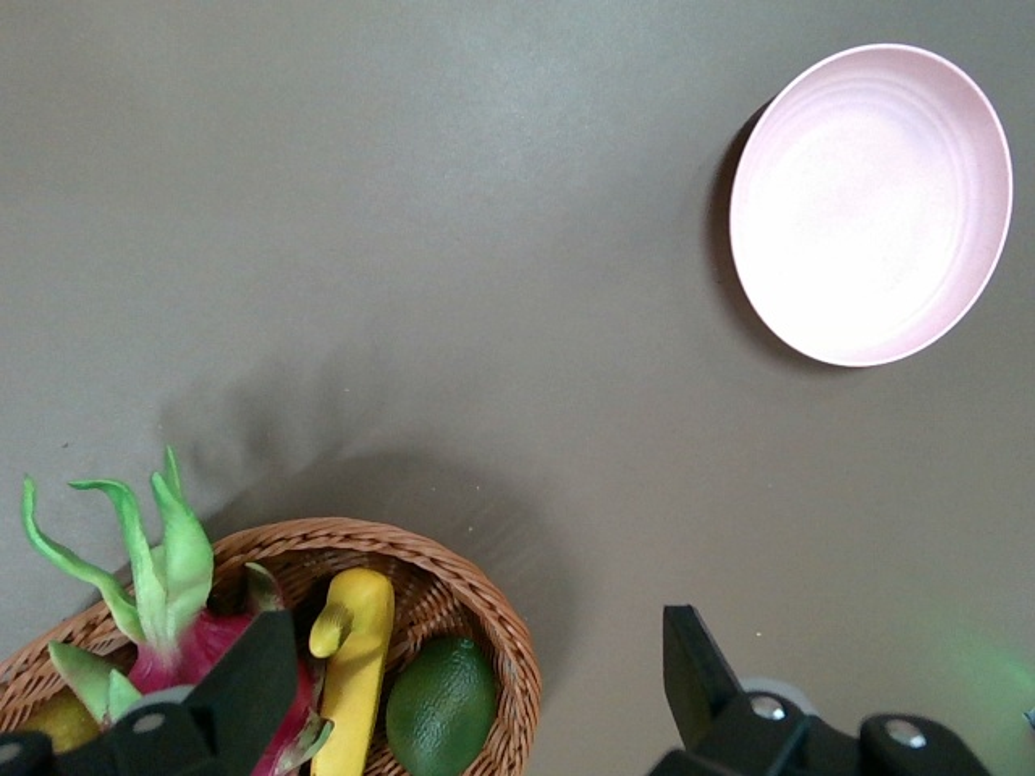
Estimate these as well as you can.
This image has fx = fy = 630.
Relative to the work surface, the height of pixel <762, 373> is 0.0 centimetres.
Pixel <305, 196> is 0.0 centimetres above the work surface.
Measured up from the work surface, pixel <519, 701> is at 6.6 centimetres.
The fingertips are 24.2 centimetres off the work surface.
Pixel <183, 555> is 11.6 centimetres above the work surface.
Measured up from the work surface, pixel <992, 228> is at 1.9 centimetres.
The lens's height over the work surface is 39.2 centimetres.
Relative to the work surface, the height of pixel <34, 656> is 6.4 centimetres.
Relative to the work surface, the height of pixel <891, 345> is 1.5 centimetres.
